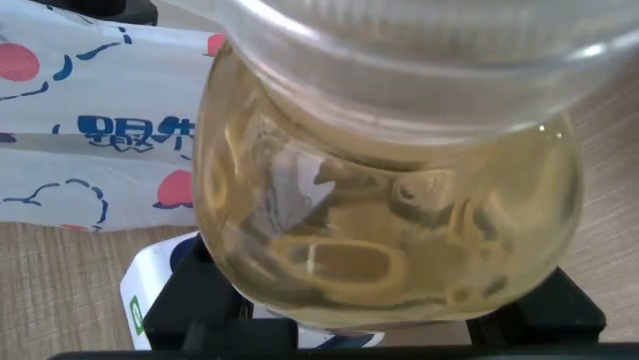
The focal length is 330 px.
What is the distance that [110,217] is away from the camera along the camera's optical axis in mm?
177

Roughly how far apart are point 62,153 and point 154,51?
0.221ft

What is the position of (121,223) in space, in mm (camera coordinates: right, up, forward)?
(-112, -26, 183)

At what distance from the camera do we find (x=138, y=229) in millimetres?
211

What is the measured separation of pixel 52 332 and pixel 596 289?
42.1 centimetres

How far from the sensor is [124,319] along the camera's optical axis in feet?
0.59

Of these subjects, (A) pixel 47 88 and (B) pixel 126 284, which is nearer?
(A) pixel 47 88

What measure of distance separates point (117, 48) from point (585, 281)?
1.344ft

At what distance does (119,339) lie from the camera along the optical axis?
0.574 feet

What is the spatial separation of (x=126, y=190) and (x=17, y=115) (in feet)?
0.18

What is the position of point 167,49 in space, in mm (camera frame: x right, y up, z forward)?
(-65, 56, 140)

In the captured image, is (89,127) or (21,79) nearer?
(21,79)

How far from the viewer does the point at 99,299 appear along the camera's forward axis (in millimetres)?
181

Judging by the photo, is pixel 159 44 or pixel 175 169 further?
pixel 175 169

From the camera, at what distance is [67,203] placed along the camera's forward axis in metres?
0.16

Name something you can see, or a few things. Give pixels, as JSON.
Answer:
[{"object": "scanner", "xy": [160, 299]}, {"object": "bottle", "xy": [388, 209]}]

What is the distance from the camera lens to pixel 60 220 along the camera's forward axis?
0.17 meters

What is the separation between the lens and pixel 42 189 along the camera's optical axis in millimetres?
153
